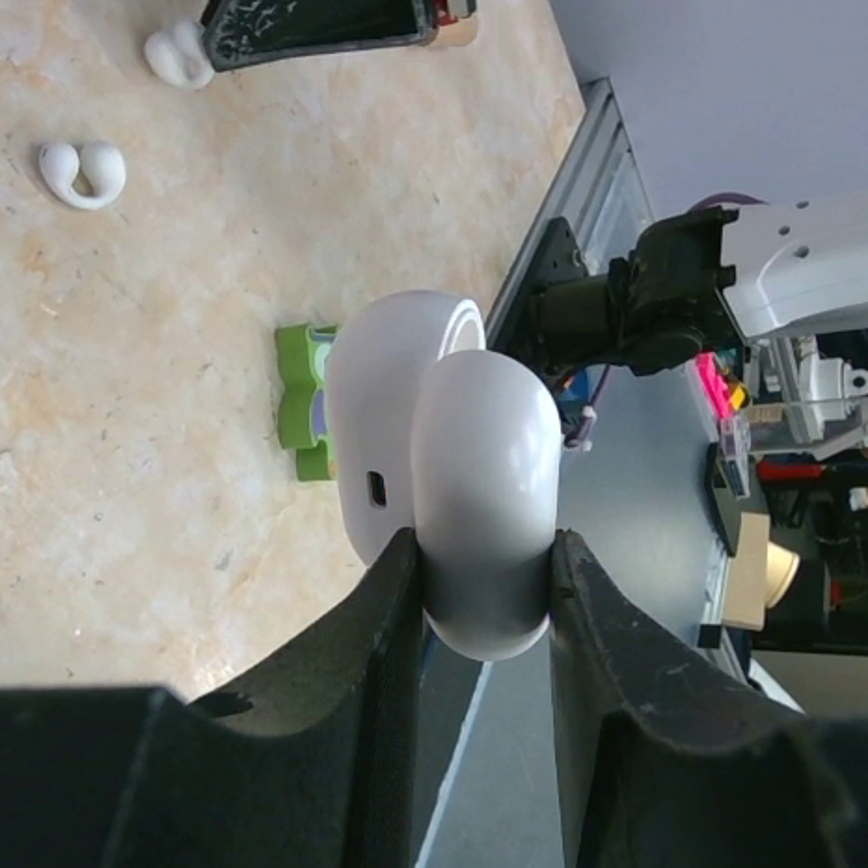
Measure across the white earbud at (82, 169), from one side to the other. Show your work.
Real span ~ 2.2 cm
Opposite edges: (82, 146), (82, 209)
Span in the image = 209 - 146 = 63 px
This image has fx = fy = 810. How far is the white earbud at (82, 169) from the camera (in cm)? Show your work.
Depth = focal length * real span / span in the image = 810 * 2.2 / 63 = 28.3 cm
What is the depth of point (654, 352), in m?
0.512
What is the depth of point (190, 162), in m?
0.323
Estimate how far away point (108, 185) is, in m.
0.277
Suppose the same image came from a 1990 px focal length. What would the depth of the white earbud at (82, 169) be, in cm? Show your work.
Depth = focal length * real span / span in the image = 1990 * 2.2 / 63 = 69.5 cm
